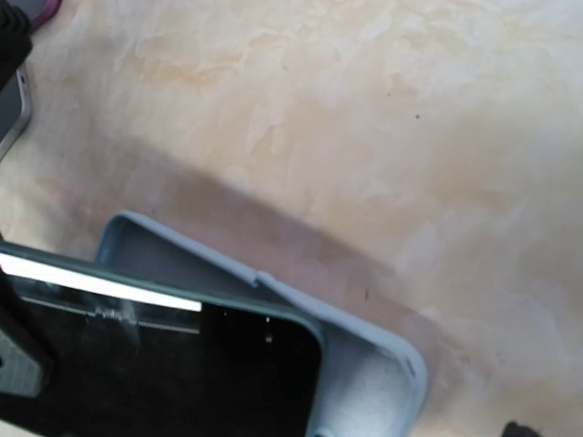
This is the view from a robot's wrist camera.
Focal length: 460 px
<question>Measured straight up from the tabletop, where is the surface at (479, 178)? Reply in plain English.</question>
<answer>Its height is 0.000 metres.</answer>
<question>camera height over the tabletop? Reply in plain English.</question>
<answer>It's 0.141 metres up.</answer>
